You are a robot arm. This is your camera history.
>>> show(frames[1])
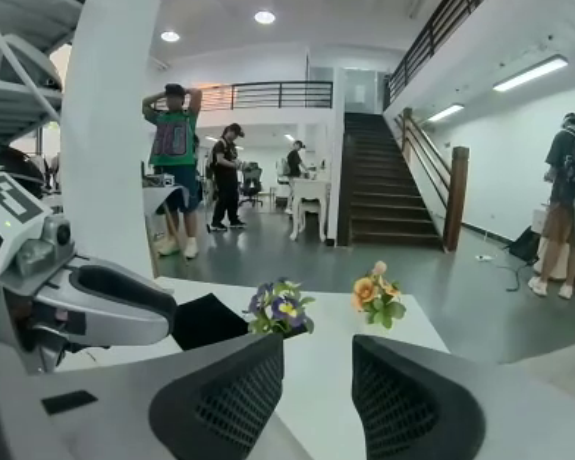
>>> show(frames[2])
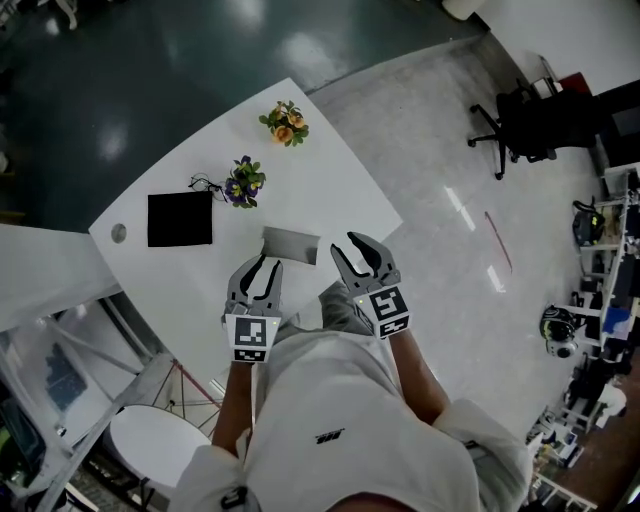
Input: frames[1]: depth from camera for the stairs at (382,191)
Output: 10.4 ft
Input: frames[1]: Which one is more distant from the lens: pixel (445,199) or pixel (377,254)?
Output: Pixel (445,199)
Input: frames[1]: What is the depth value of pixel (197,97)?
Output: 6.5 ft
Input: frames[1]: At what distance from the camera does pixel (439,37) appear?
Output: 7.2 ft
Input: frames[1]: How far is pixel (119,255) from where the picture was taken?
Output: 2.6 ft
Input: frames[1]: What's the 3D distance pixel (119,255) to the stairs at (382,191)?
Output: 10.7 ft
